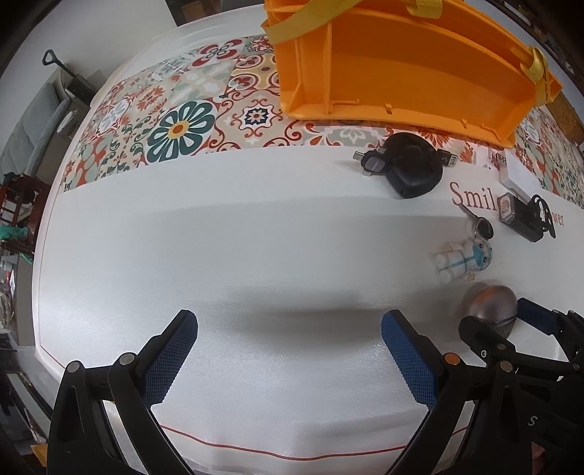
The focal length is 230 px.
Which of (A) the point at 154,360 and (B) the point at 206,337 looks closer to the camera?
(A) the point at 154,360

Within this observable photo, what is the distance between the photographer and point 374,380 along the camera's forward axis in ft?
0.435

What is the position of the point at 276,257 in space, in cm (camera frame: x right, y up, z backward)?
(-0.9, -0.6, -16.0)

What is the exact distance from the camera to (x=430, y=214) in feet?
0.513

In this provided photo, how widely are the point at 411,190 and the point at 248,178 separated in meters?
0.129

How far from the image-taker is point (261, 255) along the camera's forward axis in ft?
0.530

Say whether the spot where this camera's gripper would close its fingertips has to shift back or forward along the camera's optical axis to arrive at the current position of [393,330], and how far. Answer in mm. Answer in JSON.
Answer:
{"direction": "back", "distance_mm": 37}

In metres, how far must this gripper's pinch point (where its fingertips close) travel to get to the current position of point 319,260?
0.043

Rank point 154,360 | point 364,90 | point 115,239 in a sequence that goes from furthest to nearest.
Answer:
point 115,239, point 364,90, point 154,360

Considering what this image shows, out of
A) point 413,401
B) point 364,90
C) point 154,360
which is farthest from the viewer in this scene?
point 364,90

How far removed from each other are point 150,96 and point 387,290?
39.8 centimetres

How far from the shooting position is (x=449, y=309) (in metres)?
0.138

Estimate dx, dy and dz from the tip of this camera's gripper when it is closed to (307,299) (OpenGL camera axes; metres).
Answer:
(0.012, 0.000, -0.021)

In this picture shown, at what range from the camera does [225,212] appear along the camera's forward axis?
0.172m

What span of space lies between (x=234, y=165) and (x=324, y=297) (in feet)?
0.433

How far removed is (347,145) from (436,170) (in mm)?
80

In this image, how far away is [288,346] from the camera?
145mm

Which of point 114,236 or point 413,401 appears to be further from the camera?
point 114,236

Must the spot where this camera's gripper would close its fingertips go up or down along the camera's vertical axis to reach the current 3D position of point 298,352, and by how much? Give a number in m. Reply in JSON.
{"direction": "down", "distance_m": 0.037}

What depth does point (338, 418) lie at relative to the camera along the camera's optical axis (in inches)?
5.02

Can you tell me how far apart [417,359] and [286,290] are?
0.101 m

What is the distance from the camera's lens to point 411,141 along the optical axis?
0.148 metres

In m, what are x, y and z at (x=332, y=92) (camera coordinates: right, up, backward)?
(0.037, 0.134, -0.157)

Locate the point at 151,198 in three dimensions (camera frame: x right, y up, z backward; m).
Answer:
(-0.134, 0.048, -0.185)

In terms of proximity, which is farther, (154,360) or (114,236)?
(114,236)

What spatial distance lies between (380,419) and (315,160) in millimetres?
214

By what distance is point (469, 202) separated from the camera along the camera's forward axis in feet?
0.509
